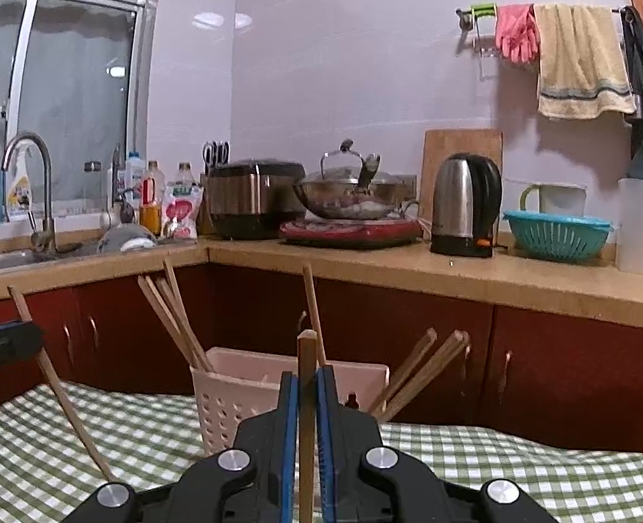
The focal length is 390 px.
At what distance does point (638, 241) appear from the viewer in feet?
2.213

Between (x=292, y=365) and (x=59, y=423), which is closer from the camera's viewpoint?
(x=292, y=365)

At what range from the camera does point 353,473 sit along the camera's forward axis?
0.072 m

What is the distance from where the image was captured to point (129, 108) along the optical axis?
1.438 meters

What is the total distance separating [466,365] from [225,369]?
436mm

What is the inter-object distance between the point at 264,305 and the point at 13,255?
0.811 m

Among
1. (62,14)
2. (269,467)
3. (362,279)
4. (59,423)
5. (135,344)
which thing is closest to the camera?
(269,467)

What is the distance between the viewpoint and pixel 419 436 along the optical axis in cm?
49.0

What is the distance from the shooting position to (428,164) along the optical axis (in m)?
1.174

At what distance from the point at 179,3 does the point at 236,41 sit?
1.174ft

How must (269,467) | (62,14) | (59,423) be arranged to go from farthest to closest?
(62,14) → (59,423) → (269,467)

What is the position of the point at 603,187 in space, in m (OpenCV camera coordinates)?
(0.801, -0.222, 0.885)

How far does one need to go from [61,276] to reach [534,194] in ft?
3.618

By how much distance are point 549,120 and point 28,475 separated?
1381mm

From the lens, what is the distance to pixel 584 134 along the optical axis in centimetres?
89.5

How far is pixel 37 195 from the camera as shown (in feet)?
3.632

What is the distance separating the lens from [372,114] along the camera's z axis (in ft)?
4.283

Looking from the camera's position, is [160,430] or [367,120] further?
[367,120]

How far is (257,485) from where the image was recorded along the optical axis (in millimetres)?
69

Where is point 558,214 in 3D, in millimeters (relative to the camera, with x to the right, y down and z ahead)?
(575, -122, 818)

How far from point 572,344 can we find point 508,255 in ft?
1.235

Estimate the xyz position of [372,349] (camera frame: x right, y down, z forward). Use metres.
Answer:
(0.100, 0.170, 0.746)

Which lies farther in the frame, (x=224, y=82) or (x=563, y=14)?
(x=224, y=82)
